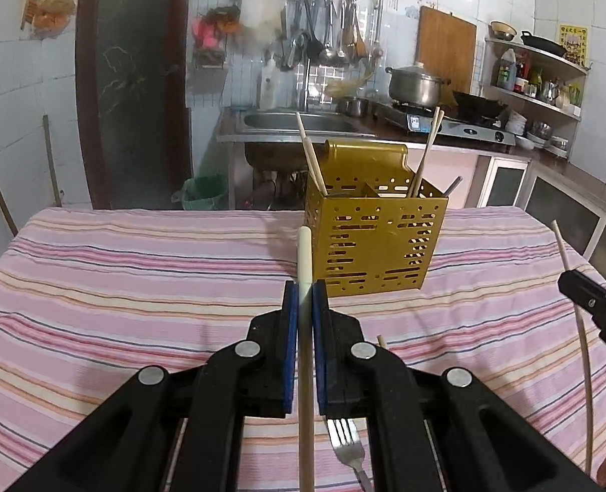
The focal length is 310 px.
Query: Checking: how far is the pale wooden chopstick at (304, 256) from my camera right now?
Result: Around 13.3 centimeters.
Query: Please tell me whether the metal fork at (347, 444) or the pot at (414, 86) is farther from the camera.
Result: The pot.
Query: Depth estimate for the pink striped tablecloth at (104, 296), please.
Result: Around 30.8 centimeters.
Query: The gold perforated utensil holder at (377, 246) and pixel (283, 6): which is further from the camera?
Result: Pixel (283, 6).
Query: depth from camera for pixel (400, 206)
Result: Around 31.3 centimeters.
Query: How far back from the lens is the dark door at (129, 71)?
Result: Around 119.5 centimeters.
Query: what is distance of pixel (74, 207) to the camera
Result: Around 150.0 centimeters.
